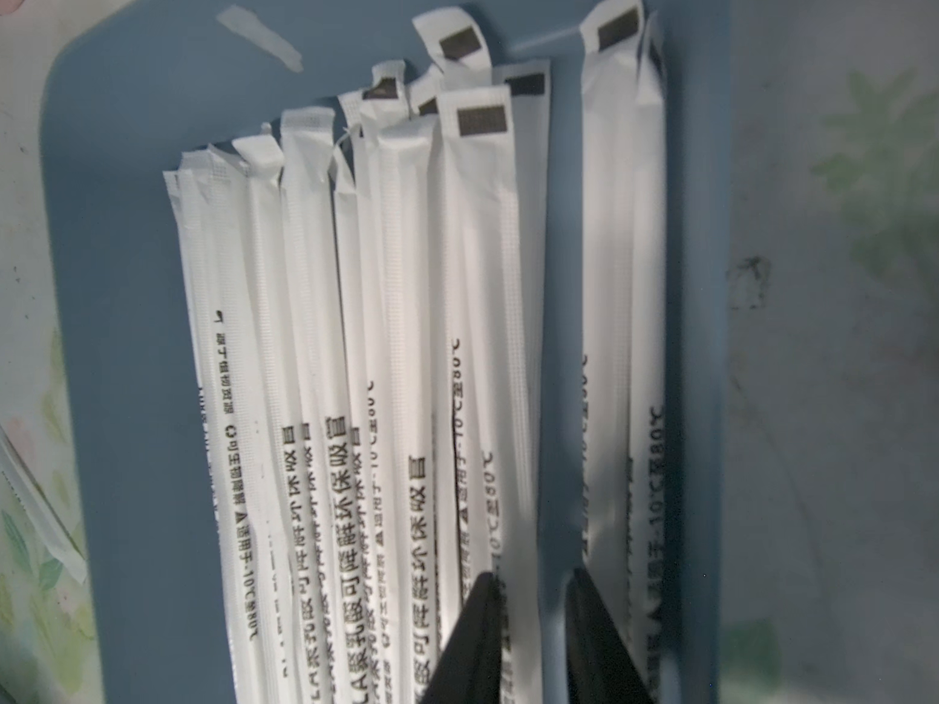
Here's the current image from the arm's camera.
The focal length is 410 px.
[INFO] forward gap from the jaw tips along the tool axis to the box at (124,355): 5.6cm
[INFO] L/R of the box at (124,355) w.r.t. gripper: left
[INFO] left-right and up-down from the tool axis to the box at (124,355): 13.2cm left, 2.7cm up
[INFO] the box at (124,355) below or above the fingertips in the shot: above
